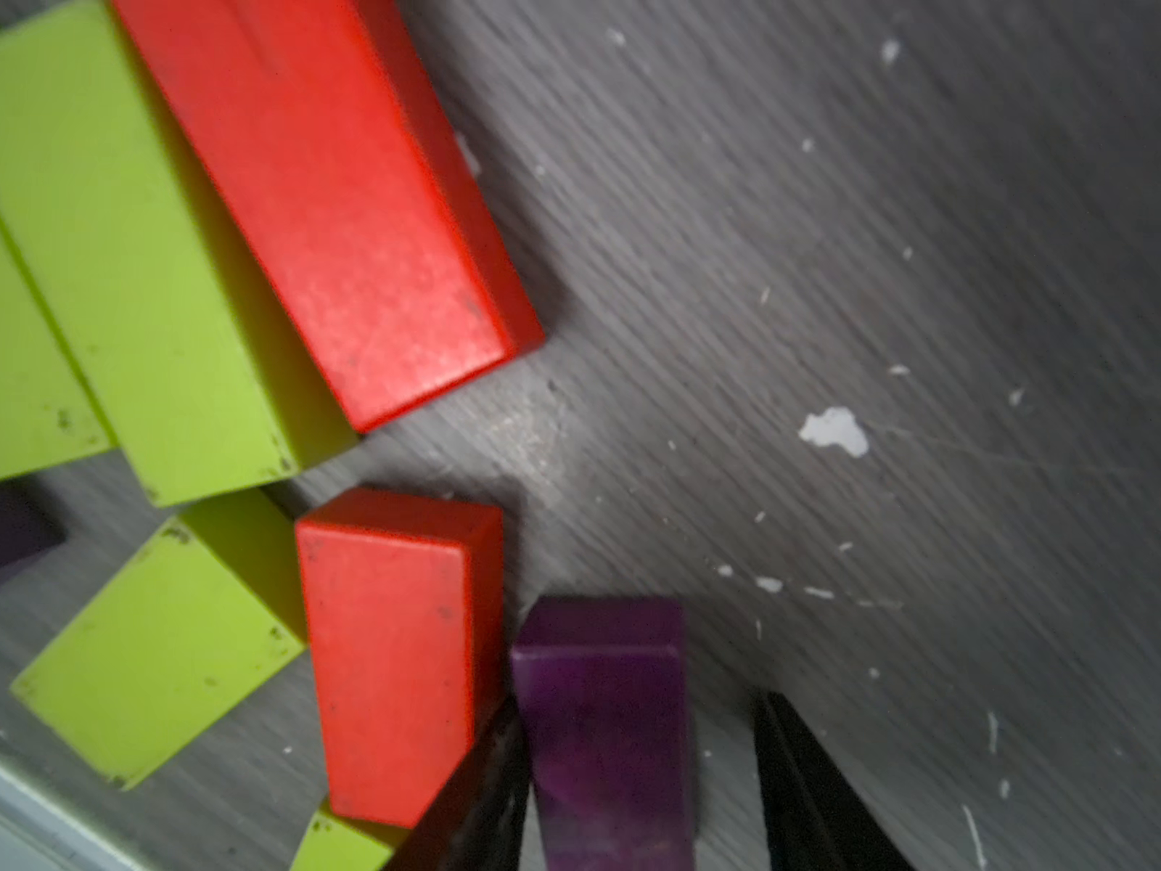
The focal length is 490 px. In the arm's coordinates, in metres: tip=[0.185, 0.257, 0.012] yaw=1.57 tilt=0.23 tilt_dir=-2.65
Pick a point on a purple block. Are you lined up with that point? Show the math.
Purple block: at (599, 651)
Going straight down, the gripper lands at: (655, 717)
Gap right in the image ~ -0.007 m
Gap up in the image ~ 0.024 m
Image right, in the arm's axes = (cos(yaw), sin(yaw)) = (cos(1.57), sin(1.57)) = (0.001, 1.000)
Image up, in the arm's axes = (-sin(yaw), cos(yaw)) = (-1.000, 0.001)
Move = gap right * image right + gap up * image up = -0.007 * (0.001, 1.000) + 0.024 * (-1.000, 0.001) = (-0.024, -0.007) m
Goal = tip + move = (0.185, 0.257) + (-0.024, -0.007) = (0.161, 0.250) m
Distance to move = sqrt((-0.024)**2 + (-0.007)**2) = 0.025 m
Lined up (within 0.02 m)? 0.025 >= 0.02, so no
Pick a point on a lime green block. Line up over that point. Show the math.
Lime green block: at (216, 401)
Going straight down, the gripper lands at: (655, 717)
Gap right in the image ~ -0.063 m
Gap up in the image ~ 0.060 m
Image right, in the arm's axes = (cos(yaw), sin(yaw)) = (cos(1.57), sin(1.57)) = (0.001, 1.000)
Image up, in the arm's axes = (-sin(yaw), cos(yaw)) = (-1.000, 0.001)
Move = gap right * image right + gap up * image up = -0.063 * (0.001, 1.000) + 0.060 * (-1.000, 0.001) = (-0.060, -0.063) m
Goal = tip + move = (0.185, 0.257) + (-0.060, -0.063) = (0.125, 0.194) m
Distance to move = sqrt((-0.060)**2 + (-0.063)**2) = 0.087 m
Lined up before the move (within 0.02 m)? 0.087 >= 0.02, so no
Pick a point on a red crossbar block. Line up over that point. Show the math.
Red crossbar block: at (298, 92)
Going straight down, the gripper lands at: (655, 717)
Gap right in the image ~ -0.042 m
Gap up in the image ~ 0.097 m
Image right, in the arm's axes = (cos(yaw), sin(yaw)) = (cos(1.57), sin(1.57)) = (0.001, 1.000)
Image up, in the arm's axes = (-sin(yaw), cos(yaw)) = (-1.000, 0.001)
Move = gap right * image right + gap up * image up = -0.042 * (0.001, 1.000) + 0.097 * (-1.000, 0.001) = (-0.097, -0.042) m
Goal = tip + move = (0.185, 0.257) + (-0.097, -0.042) = (0.088, 0.215) m
Distance to move = sqrt((-0.097)**2 + (-0.042)**2) = 0.106 m
Lined up before the move (within 0.02 m)? 0.106 >= 0.02, so no
